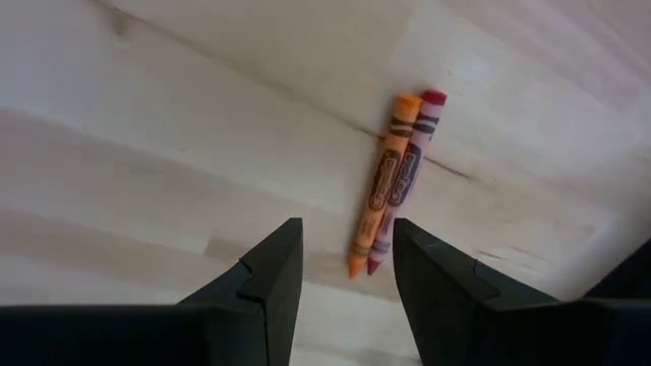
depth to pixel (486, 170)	14.3 centimeters.
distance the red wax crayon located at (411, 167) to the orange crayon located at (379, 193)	1.7 centimeters.
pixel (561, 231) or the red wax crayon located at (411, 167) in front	The red wax crayon located at (411, 167).
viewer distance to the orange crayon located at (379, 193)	13.8 centimeters.
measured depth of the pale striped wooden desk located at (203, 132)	12.4 centimeters.
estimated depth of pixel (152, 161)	12.8 centimeters.
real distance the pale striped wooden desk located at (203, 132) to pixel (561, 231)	17.6 centimeters.
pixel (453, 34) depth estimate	11.4 centimeters.
